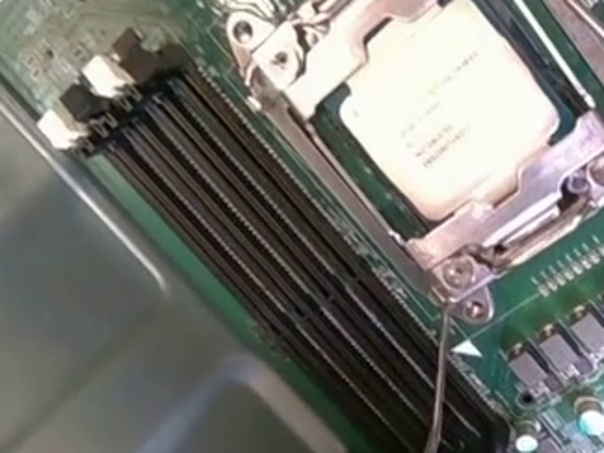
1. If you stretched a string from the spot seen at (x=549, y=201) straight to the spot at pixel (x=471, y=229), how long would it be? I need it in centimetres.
About 2 centimetres, straight-line.
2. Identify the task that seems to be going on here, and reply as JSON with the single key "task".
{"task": "working on a computer motherboard, likely installing or removing the processor in its socket"}
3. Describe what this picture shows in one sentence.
A close-up of a green circuit board shows a silver processor in a metal-framed socket beside a row of long dark memory slots, with a grey metal surface on the left.
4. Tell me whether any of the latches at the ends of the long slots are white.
Yes, some of the latches are white.
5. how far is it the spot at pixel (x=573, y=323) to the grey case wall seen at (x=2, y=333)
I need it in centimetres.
My estimate is 14 centimetres.
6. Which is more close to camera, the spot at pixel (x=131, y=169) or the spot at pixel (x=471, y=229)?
The spot at pixel (x=471, y=229), I think.
